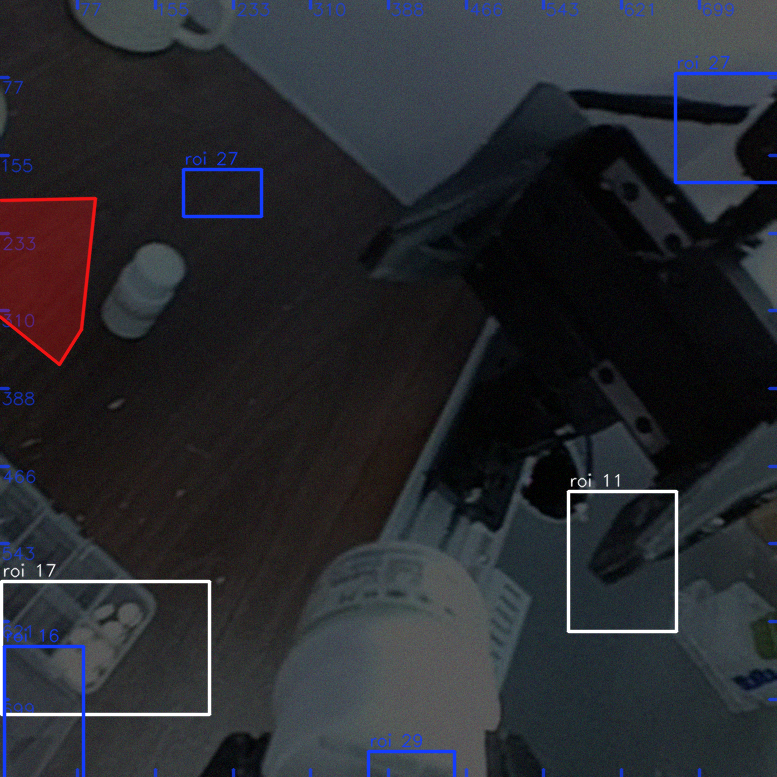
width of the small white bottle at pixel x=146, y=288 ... 4 cm.
